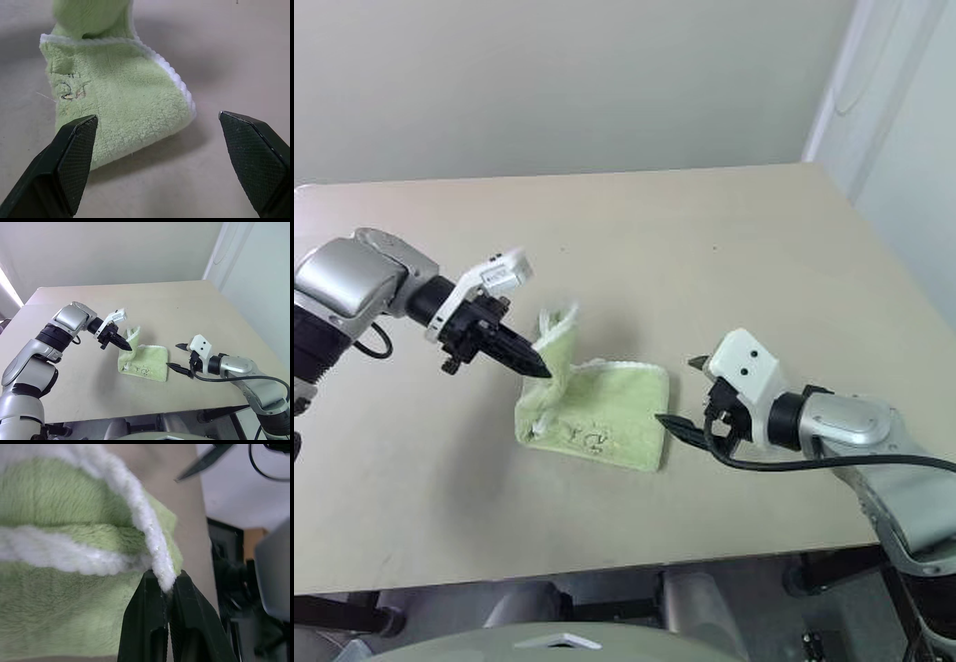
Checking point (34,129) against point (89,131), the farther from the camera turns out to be point (34,129).
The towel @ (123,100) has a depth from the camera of 155 mm.
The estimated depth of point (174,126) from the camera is 151 mm.
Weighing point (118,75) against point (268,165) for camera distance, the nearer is point (268,165).
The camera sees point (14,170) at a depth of 149 mm.
